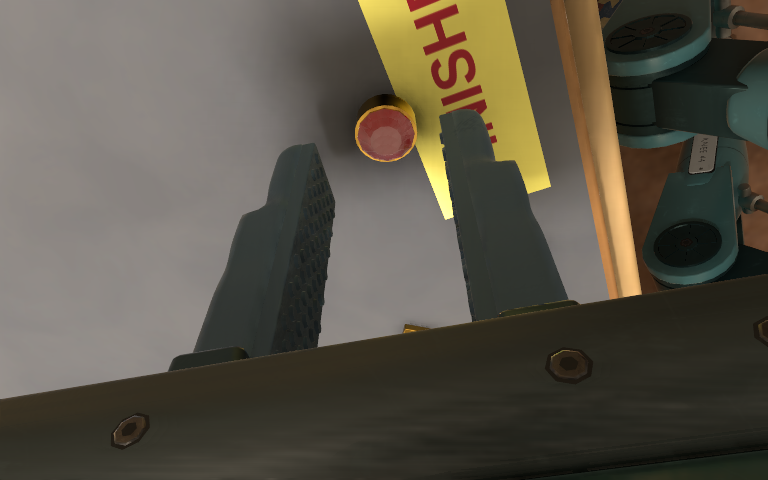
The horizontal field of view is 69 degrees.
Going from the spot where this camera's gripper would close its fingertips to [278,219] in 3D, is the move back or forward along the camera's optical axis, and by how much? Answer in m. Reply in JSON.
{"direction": "back", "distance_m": 0.032}

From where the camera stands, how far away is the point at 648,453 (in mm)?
50

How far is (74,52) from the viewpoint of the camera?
15.6cm

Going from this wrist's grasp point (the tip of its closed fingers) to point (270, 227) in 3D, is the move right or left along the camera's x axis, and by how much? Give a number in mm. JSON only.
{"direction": "left", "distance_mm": 24}

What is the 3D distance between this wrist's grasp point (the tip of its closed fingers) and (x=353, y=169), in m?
0.029

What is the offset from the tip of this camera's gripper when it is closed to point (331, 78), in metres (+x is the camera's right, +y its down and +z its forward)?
(-0.015, -0.025, 0.010)

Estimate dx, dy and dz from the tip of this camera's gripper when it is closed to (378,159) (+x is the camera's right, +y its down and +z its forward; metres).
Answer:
(-0.002, -0.002, 0.016)

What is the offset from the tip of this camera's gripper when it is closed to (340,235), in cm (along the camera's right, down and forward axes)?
(-1.5, 2.0, 4.4)

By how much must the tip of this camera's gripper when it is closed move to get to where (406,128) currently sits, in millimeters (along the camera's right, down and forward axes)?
(6, -10, 8)

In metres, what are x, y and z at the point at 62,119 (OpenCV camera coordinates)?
(-0.096, -0.036, 0.168)

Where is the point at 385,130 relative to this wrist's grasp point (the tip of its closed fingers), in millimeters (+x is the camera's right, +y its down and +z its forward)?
(0, -9, 7)

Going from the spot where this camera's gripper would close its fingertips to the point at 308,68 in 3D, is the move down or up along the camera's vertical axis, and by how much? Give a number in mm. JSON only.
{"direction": "up", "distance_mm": 27}

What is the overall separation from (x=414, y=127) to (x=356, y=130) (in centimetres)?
1.7

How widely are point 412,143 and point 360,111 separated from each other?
0.018 meters

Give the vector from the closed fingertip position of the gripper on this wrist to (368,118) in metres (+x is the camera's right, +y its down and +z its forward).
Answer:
(-0.005, -0.013, 0.007)

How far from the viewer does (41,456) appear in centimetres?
6.6

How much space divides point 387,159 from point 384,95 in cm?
1.8

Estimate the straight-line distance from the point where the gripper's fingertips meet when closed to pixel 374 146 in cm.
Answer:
1.1

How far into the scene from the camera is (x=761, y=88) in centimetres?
43.3

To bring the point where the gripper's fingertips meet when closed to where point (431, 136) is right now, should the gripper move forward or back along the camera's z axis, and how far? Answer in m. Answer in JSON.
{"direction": "forward", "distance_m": 0.020}
